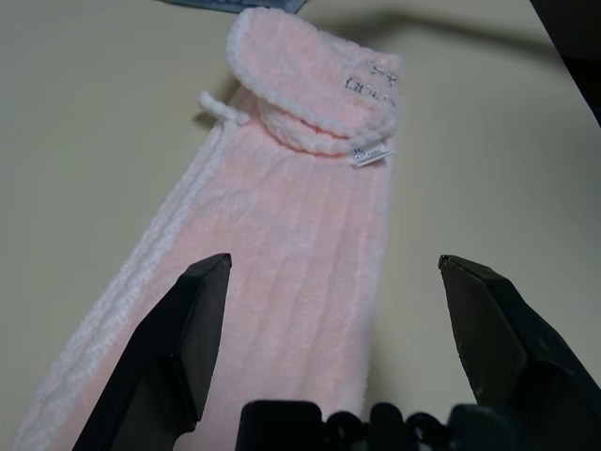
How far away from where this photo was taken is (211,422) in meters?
0.150

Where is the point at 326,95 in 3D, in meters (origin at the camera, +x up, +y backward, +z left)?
(0.096, -0.263, -0.018)

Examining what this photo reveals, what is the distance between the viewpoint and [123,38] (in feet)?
1.202

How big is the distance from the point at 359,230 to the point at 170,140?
0.499 ft

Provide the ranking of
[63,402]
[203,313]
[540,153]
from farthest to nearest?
[540,153]
[63,402]
[203,313]

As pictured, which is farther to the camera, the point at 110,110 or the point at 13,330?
the point at 110,110

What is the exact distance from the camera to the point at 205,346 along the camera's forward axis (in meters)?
0.096

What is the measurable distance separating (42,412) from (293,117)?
20.5cm

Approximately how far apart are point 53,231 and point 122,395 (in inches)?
7.18

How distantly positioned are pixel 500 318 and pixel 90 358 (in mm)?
165

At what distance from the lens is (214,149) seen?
0.809 ft

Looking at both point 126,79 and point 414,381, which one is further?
point 126,79

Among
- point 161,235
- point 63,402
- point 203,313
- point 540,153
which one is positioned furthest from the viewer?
point 540,153

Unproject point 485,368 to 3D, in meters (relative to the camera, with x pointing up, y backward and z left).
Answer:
(-0.033, -0.088, -0.044)

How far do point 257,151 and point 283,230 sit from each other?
0.215 feet

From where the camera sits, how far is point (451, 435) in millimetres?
58

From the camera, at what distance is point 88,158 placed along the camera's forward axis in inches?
9.90

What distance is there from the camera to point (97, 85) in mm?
311

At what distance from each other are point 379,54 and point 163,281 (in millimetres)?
289

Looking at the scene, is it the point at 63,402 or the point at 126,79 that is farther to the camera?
the point at 126,79

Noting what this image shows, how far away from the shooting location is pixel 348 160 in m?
0.248

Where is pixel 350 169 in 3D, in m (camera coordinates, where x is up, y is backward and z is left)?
(0.039, -0.242, -0.033)

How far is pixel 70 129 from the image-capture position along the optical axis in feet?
0.888
